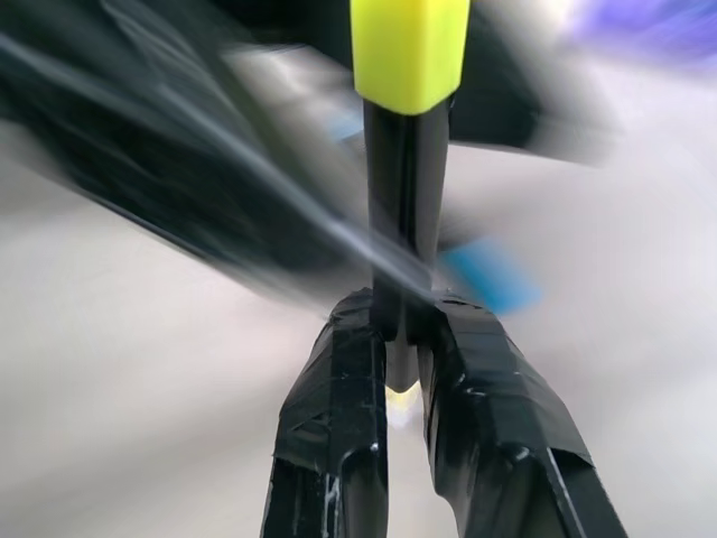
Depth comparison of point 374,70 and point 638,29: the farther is point 638,29.
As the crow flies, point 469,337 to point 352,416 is 23 millimetres.
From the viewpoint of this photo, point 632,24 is 224 millimetres away.
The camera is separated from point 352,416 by 59 millimetres.
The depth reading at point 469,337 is 69 millimetres.
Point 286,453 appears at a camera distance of 58 millimetres.
